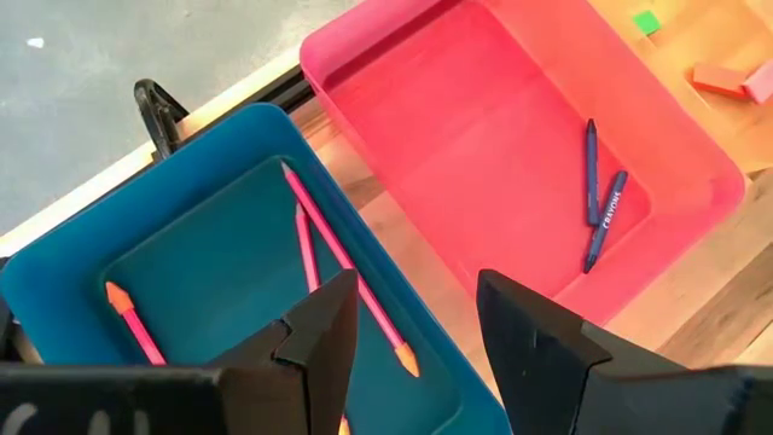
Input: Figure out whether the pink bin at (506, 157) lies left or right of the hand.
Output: right
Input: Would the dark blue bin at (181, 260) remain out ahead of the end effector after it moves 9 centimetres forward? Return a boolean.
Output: true
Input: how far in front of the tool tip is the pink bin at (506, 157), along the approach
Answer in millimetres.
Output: 214 millimetres
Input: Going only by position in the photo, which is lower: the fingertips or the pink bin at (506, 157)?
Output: the fingertips
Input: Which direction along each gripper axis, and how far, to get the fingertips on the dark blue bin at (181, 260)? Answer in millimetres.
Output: left 163 millimetres, down 69 millimetres, forward 161 millimetres
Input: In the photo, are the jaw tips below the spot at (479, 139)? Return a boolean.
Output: true
